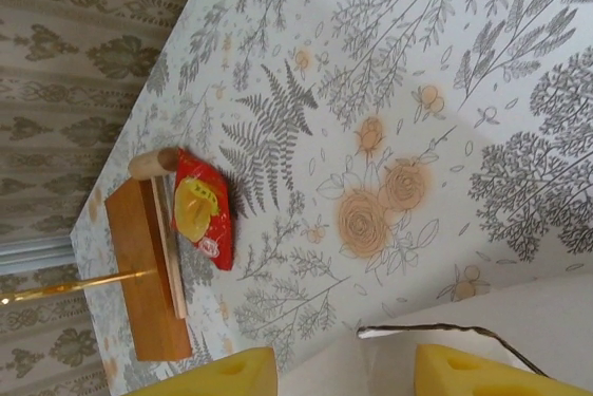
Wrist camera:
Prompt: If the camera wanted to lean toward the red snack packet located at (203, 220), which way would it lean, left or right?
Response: left

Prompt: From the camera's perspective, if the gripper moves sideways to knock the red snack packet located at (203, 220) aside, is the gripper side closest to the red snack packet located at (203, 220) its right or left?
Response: left

